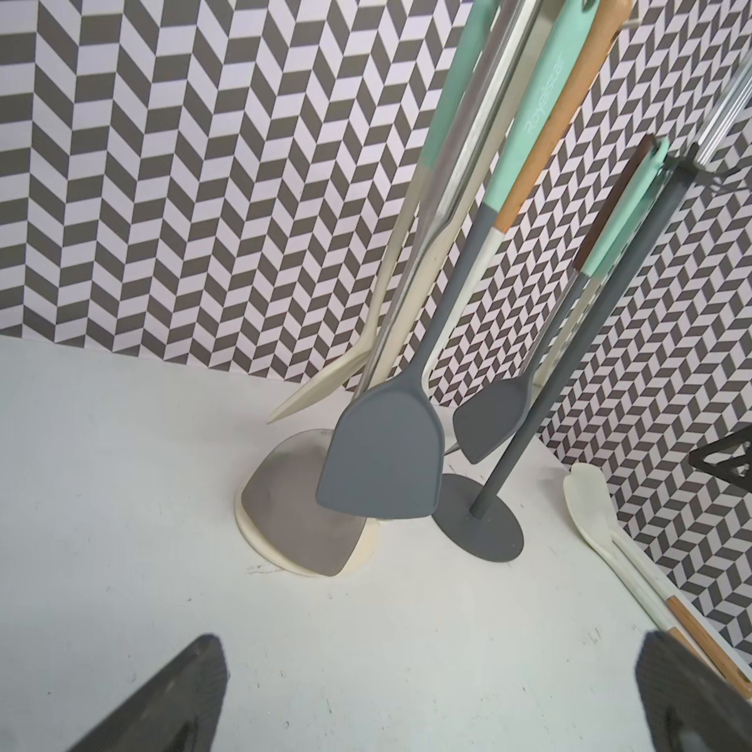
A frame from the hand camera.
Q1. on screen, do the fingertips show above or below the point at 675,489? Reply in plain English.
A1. The fingertips appear below the point at 675,489 in the picture.

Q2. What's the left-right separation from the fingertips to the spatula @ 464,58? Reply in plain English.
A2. The lateral offset of the spatula @ 464,58 from the gripper fingertips is 3.1 cm right.

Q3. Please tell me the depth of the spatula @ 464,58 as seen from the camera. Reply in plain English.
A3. The camera is separated from the spatula @ 464,58 by 23.7 cm.

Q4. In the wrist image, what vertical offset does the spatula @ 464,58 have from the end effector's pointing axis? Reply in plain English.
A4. The TCP, moving up or down in the tool frame to center on the spatula @ 464,58, needs to go 14.4 cm up.

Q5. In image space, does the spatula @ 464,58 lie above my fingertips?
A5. Yes.

